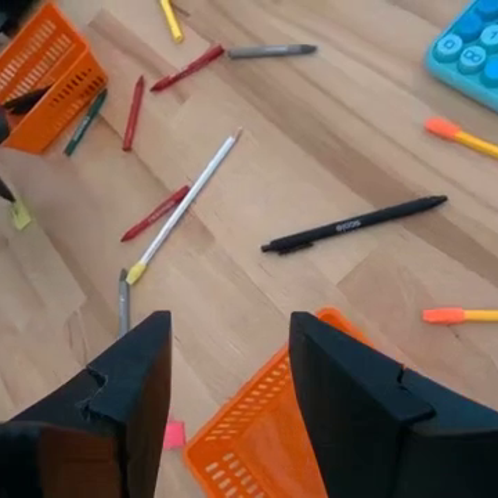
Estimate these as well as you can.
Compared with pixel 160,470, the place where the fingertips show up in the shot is higher.
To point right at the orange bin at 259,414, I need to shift 2 inches to the right and 7 inches down.
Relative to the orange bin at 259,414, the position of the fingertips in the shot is higher.
